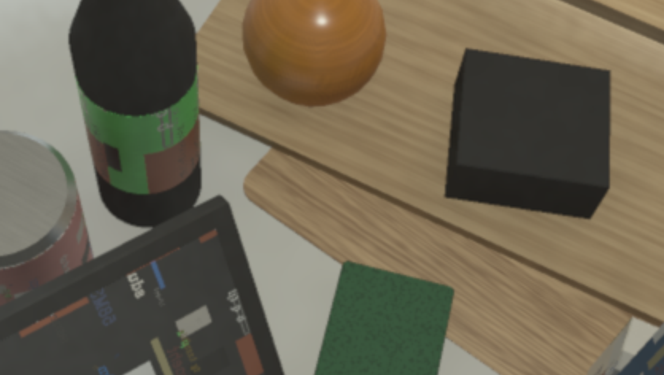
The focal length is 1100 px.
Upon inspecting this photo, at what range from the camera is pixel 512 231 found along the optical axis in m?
0.639

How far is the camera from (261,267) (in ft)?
2.046

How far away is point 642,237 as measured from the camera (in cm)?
64.5

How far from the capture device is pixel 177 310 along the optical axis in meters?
0.438

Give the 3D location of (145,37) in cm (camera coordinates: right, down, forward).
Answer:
(-8.3, -6.7, 49.5)

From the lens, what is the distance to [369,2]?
0.627m

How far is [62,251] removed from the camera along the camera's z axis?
0.517 meters

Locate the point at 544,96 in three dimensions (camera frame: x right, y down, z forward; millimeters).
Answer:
(123, -53, 641)

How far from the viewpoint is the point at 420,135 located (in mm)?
667

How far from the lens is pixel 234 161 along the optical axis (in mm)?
657

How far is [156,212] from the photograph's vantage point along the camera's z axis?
615 mm
